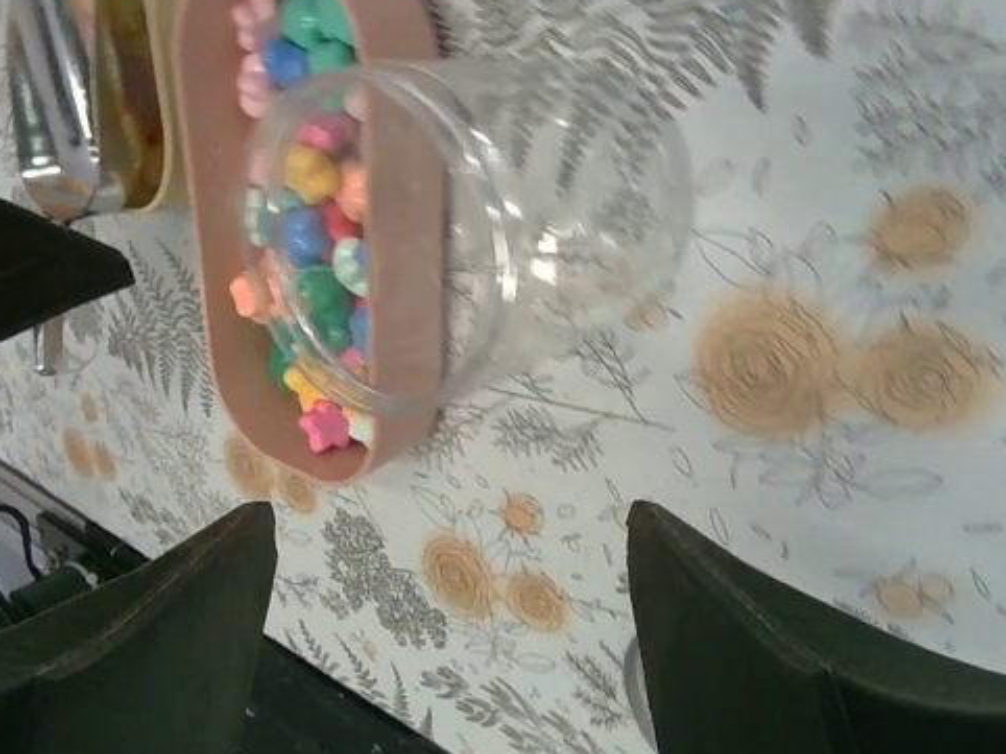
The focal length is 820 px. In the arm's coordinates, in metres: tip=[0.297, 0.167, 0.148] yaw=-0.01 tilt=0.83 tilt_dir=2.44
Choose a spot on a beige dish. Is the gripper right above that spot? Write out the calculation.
Beige dish: at (405, 172)
Going straight down, the gripper lands at: (742, 352)
Offset right in the picture ≈ -0.108 m
Offset up in the picture ≈ 0.047 m
Picture right, in the arm's axes = (cos(yaw), sin(yaw)) = (cos(-0.01), sin(-0.01)) = (1.000, -0.010)
Picture up, in the arm's axes = (-sin(yaw), cos(yaw)) = (0.010, 1.000)
Move = offset right × picture right + offset up × picture up = -0.108 × (1.000, -0.010) + 0.047 × (0.010, 1.000) = (-0.108, 0.048) m
Goal = tip + move = (0.297, 0.167) + (-0.108, 0.048) = (0.189, 0.215) m
Length of the move = √((-0.108)² + 0.048²) = 0.118 m
Lined up (within 0.02 m)? 0.118 ≥ 0.02, so no
